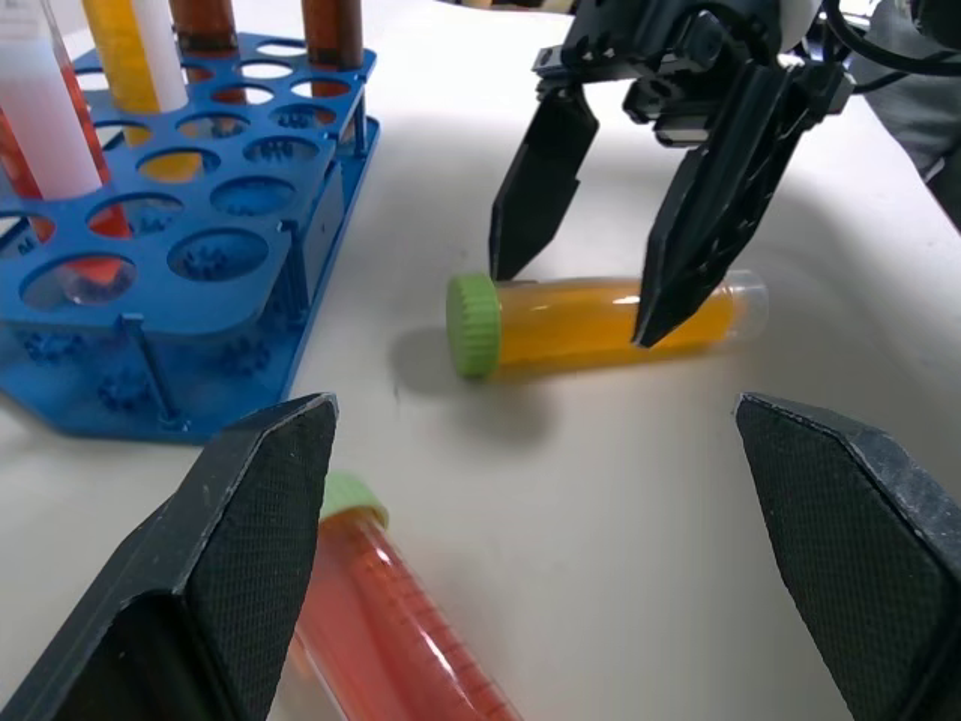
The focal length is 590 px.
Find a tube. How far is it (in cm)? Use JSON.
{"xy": [508, 329], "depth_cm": 19.6}
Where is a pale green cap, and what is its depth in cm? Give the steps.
Pixel: (472, 301)
Edges: (473, 274), (473, 377)
Size in pixels = 377 - 274 = 103 px
True size: about 3.5 cm
Depth = focal length * true size / size in pixels = 590 * 3.5 / 103 = 20.0 cm
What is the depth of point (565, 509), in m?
0.175
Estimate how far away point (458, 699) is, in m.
0.116
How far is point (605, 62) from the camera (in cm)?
17.7
